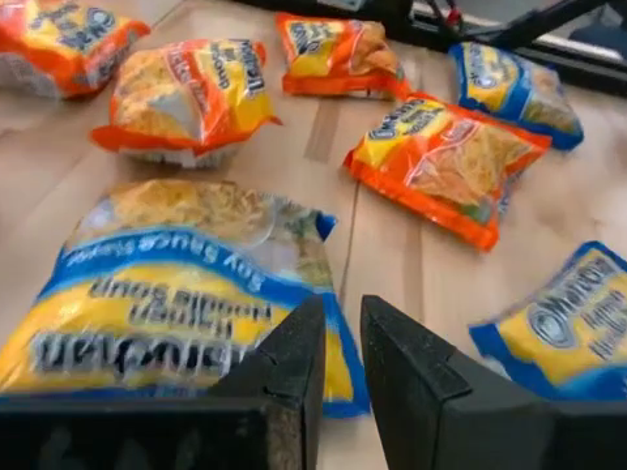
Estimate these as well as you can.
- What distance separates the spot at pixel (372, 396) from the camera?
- 3.7 inches
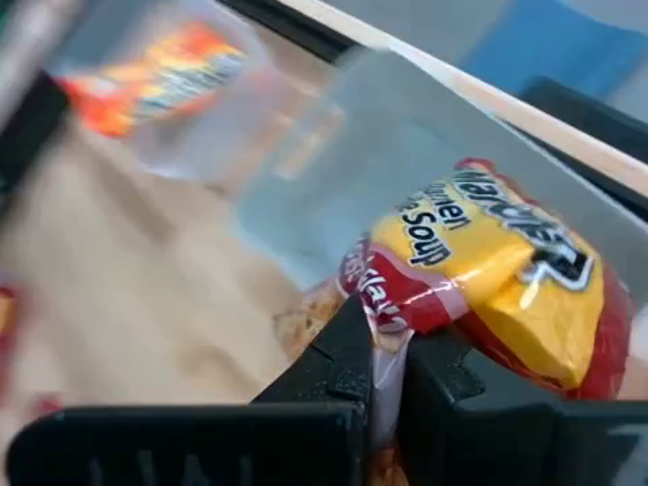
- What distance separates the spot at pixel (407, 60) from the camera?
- 8.9 inches
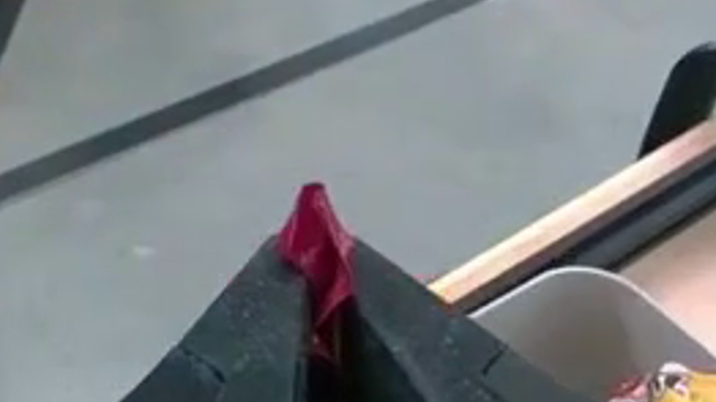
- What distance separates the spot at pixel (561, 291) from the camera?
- 12.5 inches
